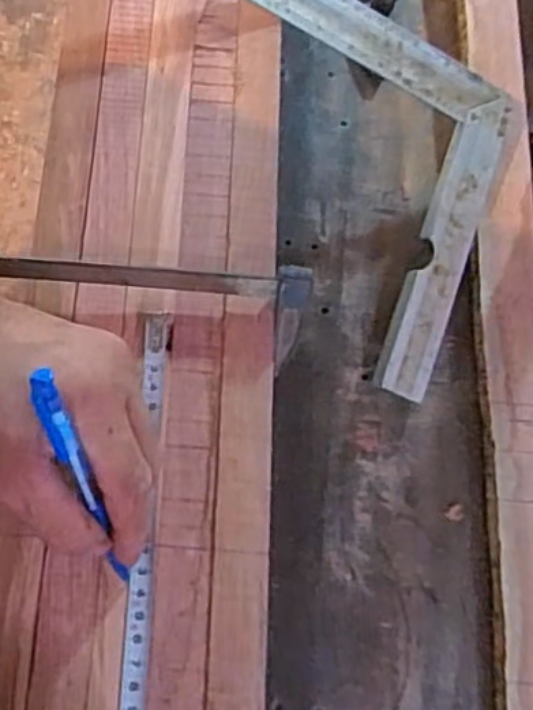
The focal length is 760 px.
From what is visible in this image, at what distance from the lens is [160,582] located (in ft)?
1.341

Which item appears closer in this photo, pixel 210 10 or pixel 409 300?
pixel 210 10

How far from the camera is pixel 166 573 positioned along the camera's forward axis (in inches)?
16.15

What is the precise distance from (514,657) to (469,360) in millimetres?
175

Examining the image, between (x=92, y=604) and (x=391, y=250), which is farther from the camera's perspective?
(x=391, y=250)

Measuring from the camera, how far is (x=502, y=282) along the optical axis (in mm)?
551

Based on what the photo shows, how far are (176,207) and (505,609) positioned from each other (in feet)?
1.028

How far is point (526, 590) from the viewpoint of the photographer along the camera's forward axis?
20.51 inches

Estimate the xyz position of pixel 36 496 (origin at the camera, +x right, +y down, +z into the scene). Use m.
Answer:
(-0.100, 0.059, 0.336)

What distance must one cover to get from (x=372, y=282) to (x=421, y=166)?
10.1 cm

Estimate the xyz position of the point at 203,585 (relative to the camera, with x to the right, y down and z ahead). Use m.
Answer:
(-0.034, 0.111, 0.410)

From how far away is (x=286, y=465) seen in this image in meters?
0.532

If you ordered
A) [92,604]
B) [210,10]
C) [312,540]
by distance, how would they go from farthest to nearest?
[312,540] > [210,10] > [92,604]

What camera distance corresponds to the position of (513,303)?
1.809 feet

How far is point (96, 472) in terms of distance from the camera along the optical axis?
33.7 cm

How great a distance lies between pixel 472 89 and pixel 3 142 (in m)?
1.033

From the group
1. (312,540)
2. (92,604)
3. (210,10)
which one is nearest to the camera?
(92,604)

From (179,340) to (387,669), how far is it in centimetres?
24.0

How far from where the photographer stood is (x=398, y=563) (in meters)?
0.525

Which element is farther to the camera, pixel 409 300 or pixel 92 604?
pixel 409 300

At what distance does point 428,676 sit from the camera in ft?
1.691

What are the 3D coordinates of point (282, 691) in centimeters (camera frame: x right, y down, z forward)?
(0.6, 19.3, 50.3)

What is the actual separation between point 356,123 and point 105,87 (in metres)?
0.214
